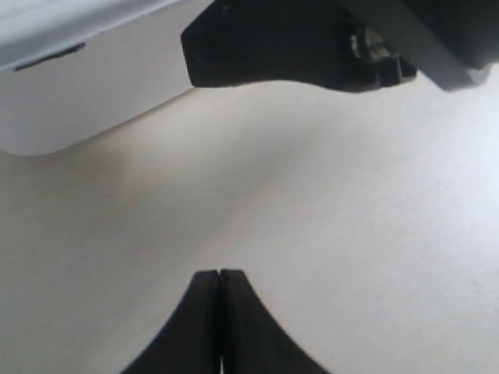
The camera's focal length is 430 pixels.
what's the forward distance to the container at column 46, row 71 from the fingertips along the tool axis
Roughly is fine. Looks like 3 centimeters.
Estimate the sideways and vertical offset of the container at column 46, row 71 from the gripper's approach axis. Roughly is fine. Move the gripper 5 centimeters to the left and 6 centimeters up.
